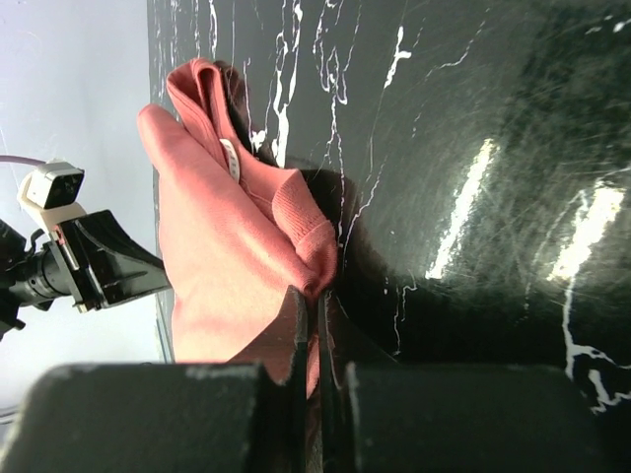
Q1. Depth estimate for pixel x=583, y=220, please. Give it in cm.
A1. 6.8 cm.

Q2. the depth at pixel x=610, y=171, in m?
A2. 0.064 m.

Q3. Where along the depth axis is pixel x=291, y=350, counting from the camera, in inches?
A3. 3.3 in.

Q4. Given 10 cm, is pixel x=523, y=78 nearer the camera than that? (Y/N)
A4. Y.

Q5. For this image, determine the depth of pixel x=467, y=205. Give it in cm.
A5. 9.1 cm.

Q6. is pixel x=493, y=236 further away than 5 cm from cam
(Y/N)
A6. Y.

